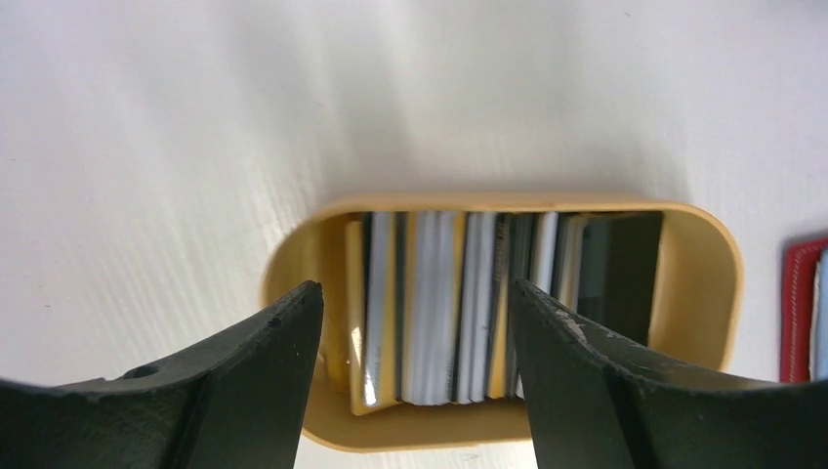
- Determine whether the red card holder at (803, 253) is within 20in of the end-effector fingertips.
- Yes.
